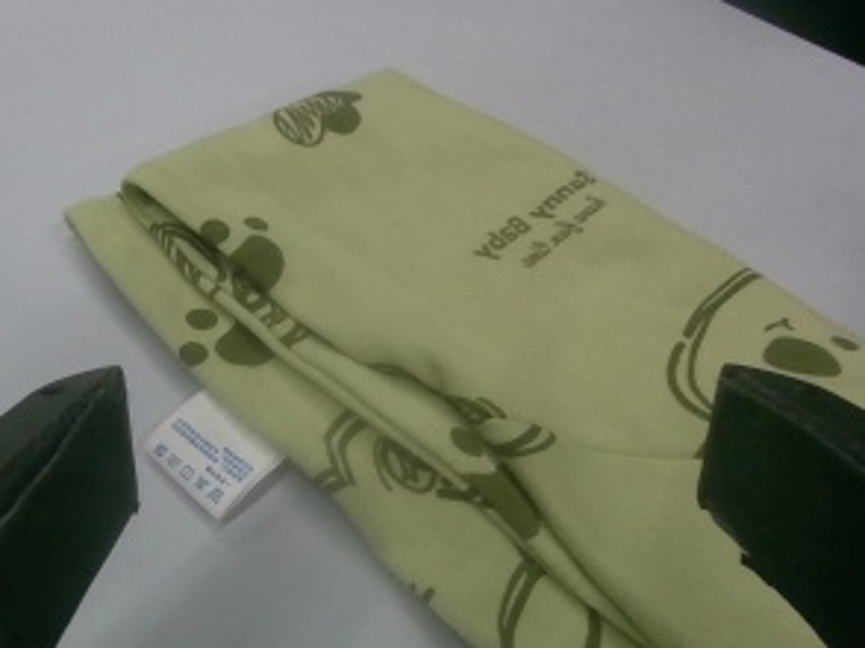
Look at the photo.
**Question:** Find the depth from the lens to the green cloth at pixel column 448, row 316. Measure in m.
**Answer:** That's 0.152 metres.

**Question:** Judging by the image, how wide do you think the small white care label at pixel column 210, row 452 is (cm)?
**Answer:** Somewhere near 1.7 centimetres.

